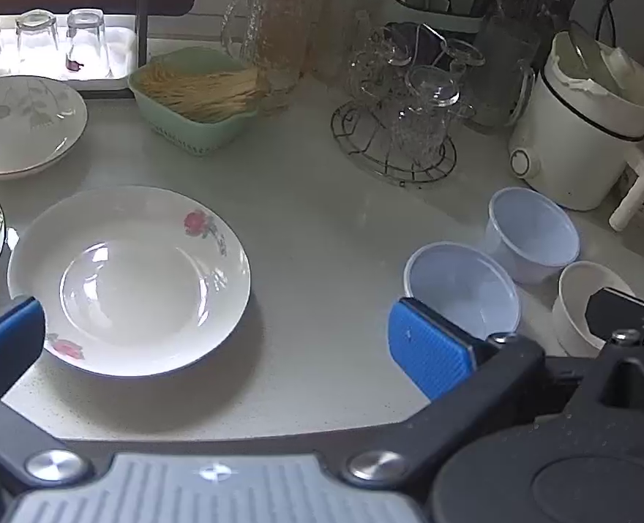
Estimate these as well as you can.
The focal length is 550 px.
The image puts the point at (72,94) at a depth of 22 inches.
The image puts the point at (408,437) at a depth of 3 inches.
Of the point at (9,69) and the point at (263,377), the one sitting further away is the point at (9,69).
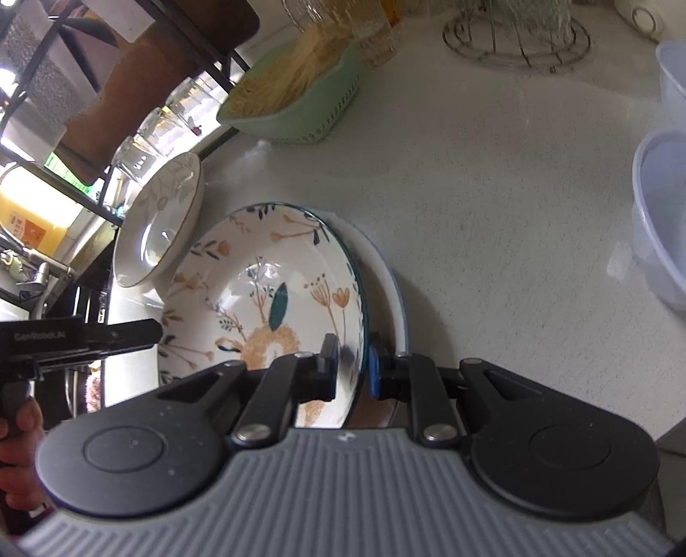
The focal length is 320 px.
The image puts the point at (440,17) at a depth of 12 inches.
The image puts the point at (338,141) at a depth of 11 inches.
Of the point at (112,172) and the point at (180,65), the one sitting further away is the point at (112,172).
